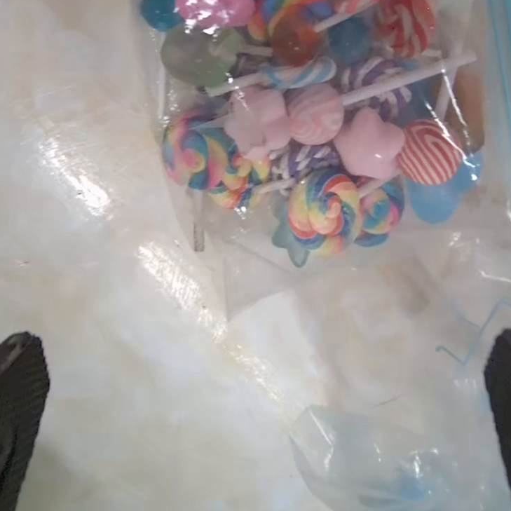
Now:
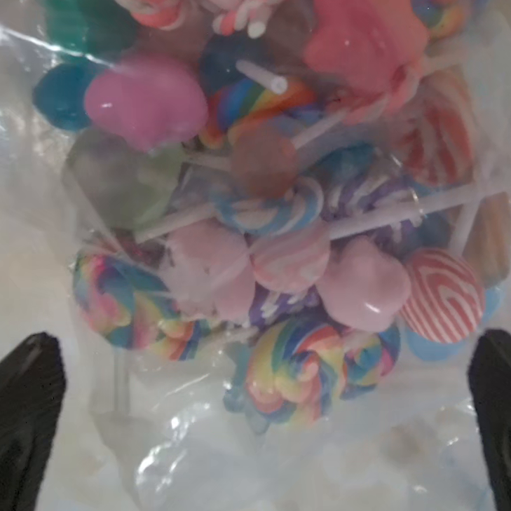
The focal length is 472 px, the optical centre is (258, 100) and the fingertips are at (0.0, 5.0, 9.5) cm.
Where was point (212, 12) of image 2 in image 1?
out of view
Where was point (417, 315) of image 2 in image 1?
[411, 159]
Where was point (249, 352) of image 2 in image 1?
[288, 195]
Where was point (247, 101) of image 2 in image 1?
out of view
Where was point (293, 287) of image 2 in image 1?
[318, 135]
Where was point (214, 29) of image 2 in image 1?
out of view
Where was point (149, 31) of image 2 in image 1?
out of view
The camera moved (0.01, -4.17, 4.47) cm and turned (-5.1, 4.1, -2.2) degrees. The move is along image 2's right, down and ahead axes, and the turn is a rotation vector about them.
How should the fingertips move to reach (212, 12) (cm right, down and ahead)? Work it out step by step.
In image 1: out of view, so can't triangulate
Depth ≈ 8.6 cm
Right of the camera = (x - centre x) · depth / focal length = (212 - 258) · 8.6 / 472 = -0.8 cm
Down from the camera = (y - centre y) · depth / focal length = (12 - 100) · 8.6 / 472 = -1.6 cm
From the fingertips = (right, down, depth) - fingertips = (-0.8, -1.6, 8.6) - (0.0, 5.0, 9.5) = (-0.8, -6.6, -0.9) cm
Would closing now pinch that exact spot? no
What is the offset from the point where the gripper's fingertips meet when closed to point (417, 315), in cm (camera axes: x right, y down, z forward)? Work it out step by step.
In image 1: (411, 159)
Lens distortion: small
Corrected for the turn = (411, 159) rotated by (5.1, -4.1, 2.2) degrees = (372, 121)
Parallax in y = 121 - 315 = -194 px
Pixels from centre = 121 - 100 = 21 px
Depth = (focal length · move down - pixels from centre · move ahead) / parallax = (472 · (-4.17) - 21 · 4.47) / (-194) = (-1968.24 - 93.87) / (-194) = -2062.11 / (-194) = 10.6 cm
Right of the camera ≈ 3.6 cm
Down from the camera ≈ 4.5 cm
From the fingertips = (right, down, depth) - fingertips = (3.6, 4.5, 10.6) - (0.0, 5.0, 9.5) = (3.6, -0.5, 1.1) cm
Would closing now pinch that exact spot? maybe
